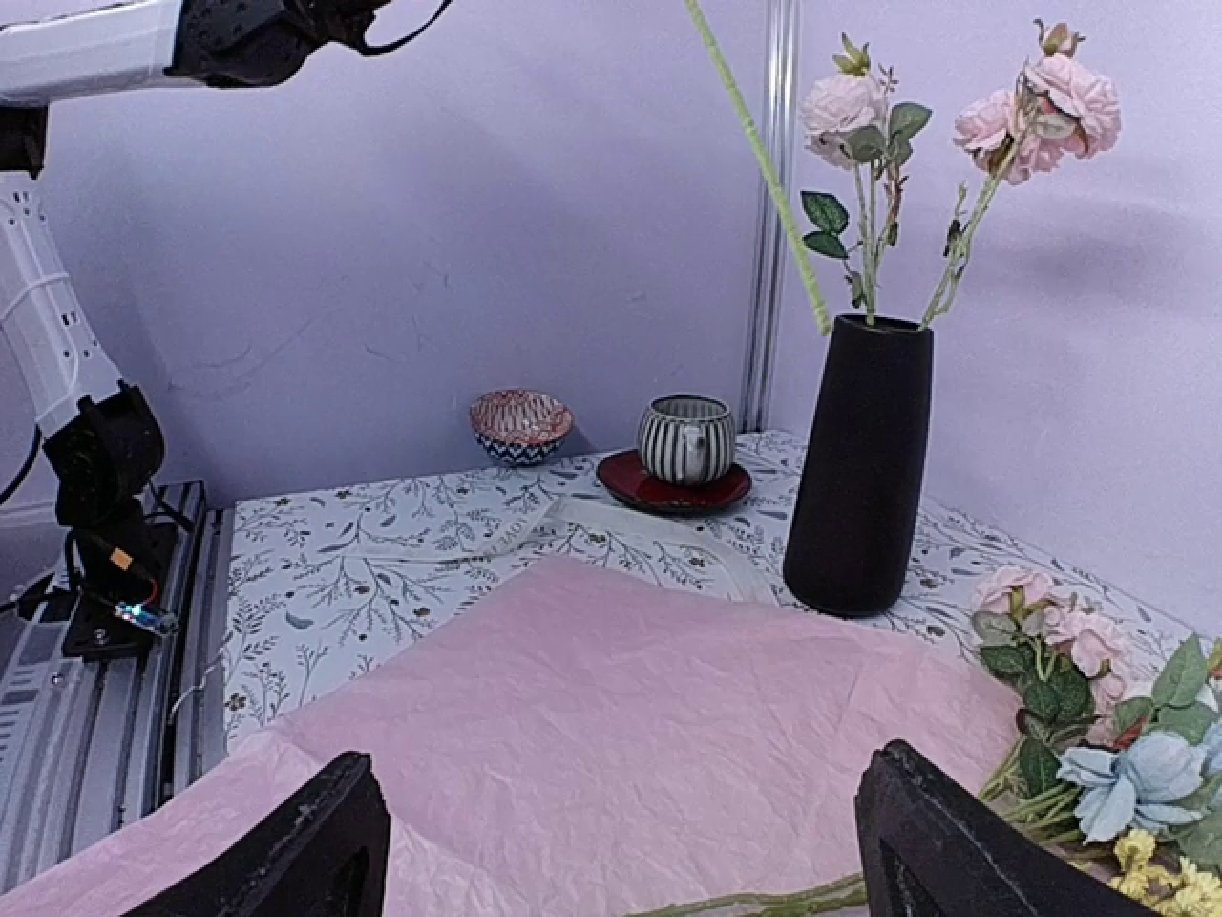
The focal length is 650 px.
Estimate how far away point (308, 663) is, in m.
0.369
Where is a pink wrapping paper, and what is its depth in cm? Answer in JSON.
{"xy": [608, 744], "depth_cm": 33.0}
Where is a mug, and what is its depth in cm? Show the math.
Location: (684, 440)
Edges: (638, 441), (734, 441)
Size in the image = 734 - 638 = 96 px
Actual size ≈ 9.5 cm
Depth = focal length · actual size / size in the image = 650 · 9.5 / 96 = 64.3 cm
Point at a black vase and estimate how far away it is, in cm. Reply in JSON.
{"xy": [860, 497], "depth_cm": 42.3}
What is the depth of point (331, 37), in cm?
31.2
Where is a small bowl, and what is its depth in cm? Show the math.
Location: (520, 425)
Edges: (474, 427), (571, 427)
Size in the image = 571 - 474 = 97 px
Actual size ≈ 10.8 cm
Depth = focal length · actual size / size in the image = 650 · 10.8 / 97 = 72.4 cm
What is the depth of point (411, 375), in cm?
69.9
